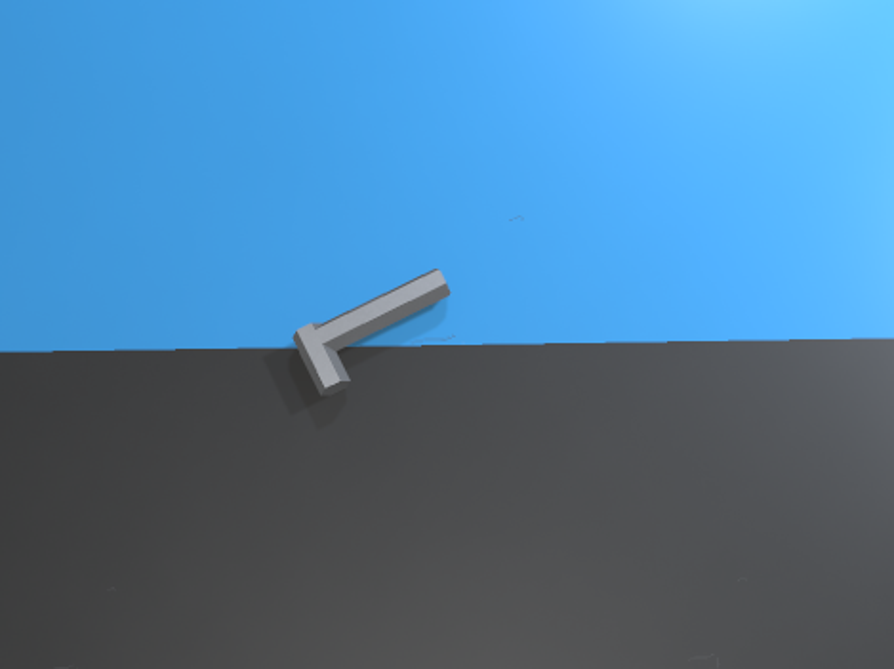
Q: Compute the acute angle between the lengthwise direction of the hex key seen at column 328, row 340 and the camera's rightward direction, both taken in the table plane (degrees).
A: 26
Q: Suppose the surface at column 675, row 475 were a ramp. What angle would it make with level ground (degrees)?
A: 0
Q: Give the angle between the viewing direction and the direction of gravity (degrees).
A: 18
